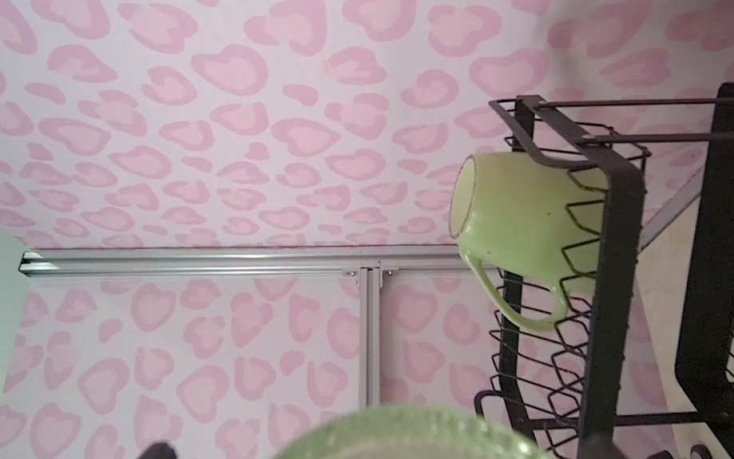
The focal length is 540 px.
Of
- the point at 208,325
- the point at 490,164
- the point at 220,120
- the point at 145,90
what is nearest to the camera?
the point at 490,164

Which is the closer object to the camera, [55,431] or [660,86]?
[660,86]

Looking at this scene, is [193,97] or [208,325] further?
[208,325]

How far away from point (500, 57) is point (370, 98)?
5.32 inches

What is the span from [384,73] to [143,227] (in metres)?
0.496

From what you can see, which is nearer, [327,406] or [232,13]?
[232,13]

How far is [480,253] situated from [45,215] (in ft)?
2.255

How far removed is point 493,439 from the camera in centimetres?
7.6

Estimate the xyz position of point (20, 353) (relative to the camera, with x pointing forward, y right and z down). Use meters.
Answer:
(0.853, -0.532, 0.172)

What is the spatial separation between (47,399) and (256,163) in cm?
49.0

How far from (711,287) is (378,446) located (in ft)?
1.788

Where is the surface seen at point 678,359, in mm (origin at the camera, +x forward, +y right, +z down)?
(542, 308, 117)

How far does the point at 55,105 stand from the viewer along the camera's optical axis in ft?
1.848

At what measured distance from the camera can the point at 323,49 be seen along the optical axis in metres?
0.474

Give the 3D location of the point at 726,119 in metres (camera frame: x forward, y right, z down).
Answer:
(0.454, 0.312, -0.091)

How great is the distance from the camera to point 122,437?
31.73 inches

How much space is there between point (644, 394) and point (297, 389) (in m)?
0.501

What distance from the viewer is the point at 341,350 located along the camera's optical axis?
832mm

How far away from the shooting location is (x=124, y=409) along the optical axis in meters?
0.818

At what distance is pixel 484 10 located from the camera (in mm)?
424

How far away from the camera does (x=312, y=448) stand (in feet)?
0.252

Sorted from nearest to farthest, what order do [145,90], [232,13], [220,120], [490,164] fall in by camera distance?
[490,164] → [232,13] → [145,90] → [220,120]

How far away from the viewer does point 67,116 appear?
581 millimetres
